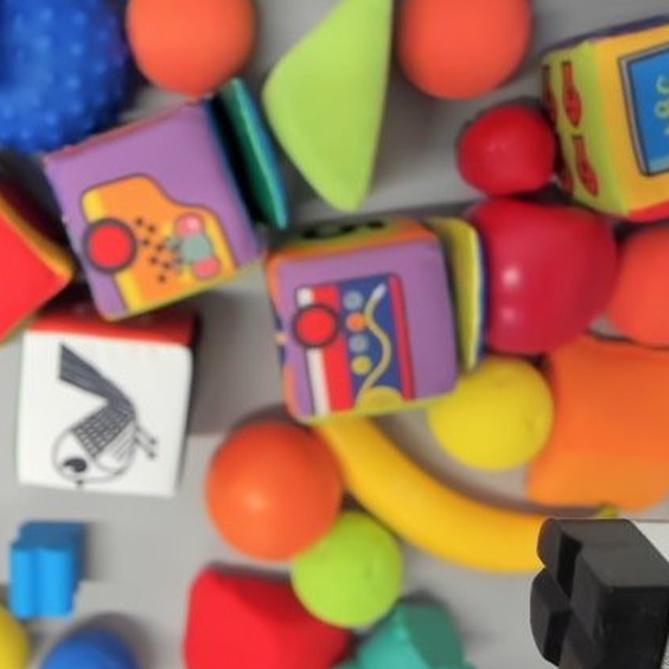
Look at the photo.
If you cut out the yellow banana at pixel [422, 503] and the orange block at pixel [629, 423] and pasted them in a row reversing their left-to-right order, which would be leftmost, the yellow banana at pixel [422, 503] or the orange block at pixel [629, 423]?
the orange block

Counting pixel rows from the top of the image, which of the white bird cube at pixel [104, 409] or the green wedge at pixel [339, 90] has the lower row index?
the green wedge

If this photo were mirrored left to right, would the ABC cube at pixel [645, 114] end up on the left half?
yes

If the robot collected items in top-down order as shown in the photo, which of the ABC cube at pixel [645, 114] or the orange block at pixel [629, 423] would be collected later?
the orange block

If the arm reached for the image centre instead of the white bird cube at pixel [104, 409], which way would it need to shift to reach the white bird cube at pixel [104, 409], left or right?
left

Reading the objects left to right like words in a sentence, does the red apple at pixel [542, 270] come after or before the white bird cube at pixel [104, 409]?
after

